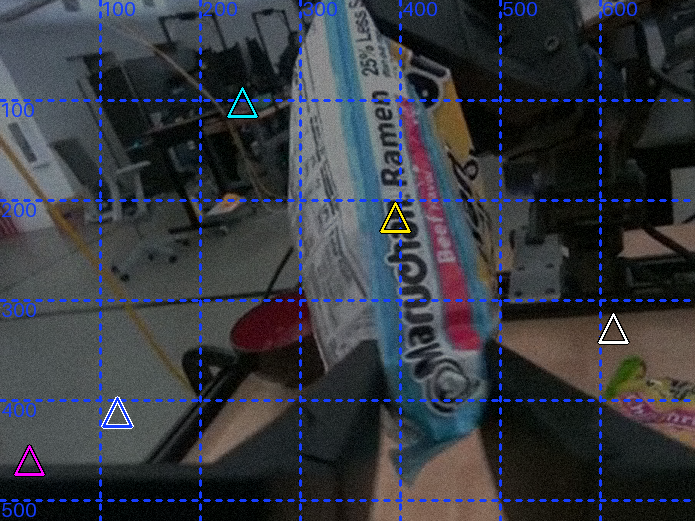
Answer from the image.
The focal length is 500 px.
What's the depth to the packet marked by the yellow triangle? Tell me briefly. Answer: Around 102 mm.
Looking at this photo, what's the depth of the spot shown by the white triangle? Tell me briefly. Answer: Somewhere near 429 mm.
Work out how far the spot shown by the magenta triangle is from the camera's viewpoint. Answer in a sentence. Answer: The camera is 2120 mm from the spot shown by the magenta triangle.
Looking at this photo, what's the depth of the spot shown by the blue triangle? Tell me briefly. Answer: Depth: 2243 mm.
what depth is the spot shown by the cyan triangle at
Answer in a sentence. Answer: I'd estimate 4590 mm.
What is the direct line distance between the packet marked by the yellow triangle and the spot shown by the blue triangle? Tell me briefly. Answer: About 2470 mm apart.
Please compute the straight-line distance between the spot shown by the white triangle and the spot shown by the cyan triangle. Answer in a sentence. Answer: I get 4579 mm.
